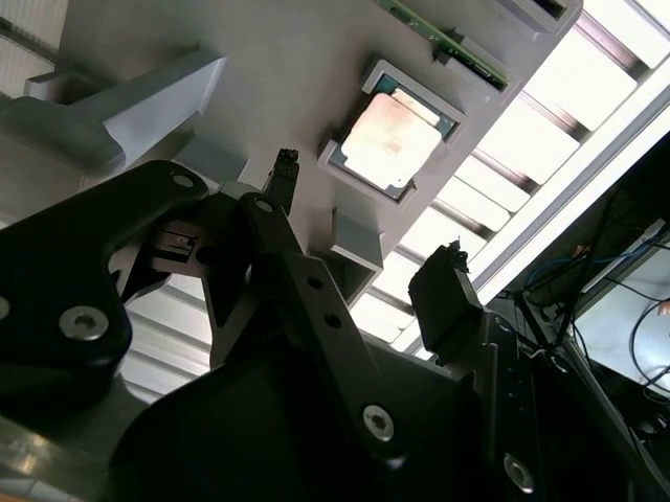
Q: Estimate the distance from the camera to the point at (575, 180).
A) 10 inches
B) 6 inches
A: A) 10 inches
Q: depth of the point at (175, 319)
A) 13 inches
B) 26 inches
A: A) 13 inches
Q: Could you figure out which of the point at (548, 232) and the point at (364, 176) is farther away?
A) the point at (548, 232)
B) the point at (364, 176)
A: A) the point at (548, 232)
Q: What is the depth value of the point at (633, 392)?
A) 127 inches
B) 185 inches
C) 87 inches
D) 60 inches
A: D) 60 inches
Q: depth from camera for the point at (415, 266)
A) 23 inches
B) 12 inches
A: B) 12 inches
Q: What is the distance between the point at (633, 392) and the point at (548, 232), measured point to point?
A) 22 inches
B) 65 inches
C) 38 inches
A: B) 65 inches
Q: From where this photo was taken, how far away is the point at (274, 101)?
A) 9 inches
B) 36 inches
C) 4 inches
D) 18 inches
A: A) 9 inches
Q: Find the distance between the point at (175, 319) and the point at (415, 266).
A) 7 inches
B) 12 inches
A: A) 7 inches
